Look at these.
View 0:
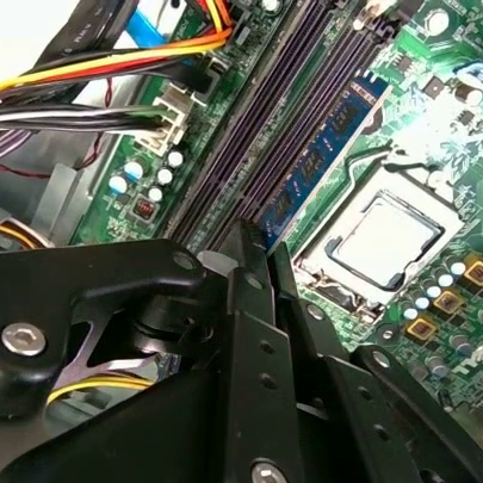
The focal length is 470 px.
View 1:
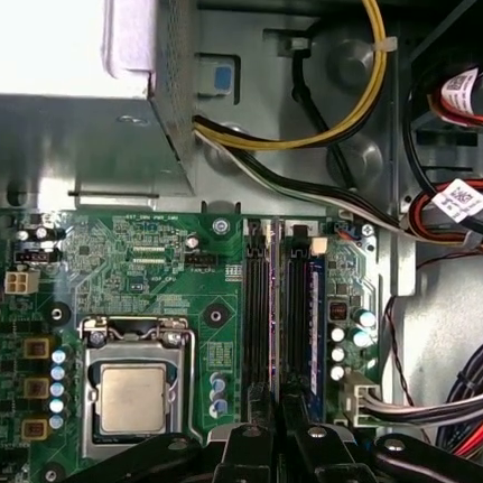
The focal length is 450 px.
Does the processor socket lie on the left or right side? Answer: left
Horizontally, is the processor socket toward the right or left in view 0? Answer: right
